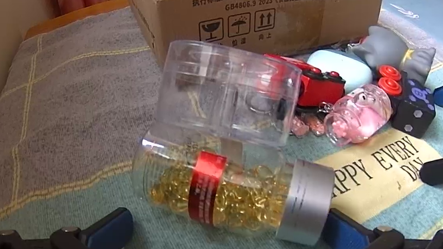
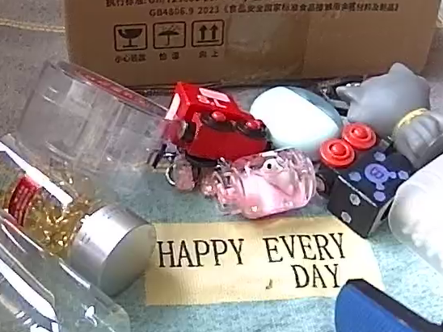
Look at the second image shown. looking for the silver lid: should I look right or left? left
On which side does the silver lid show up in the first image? right
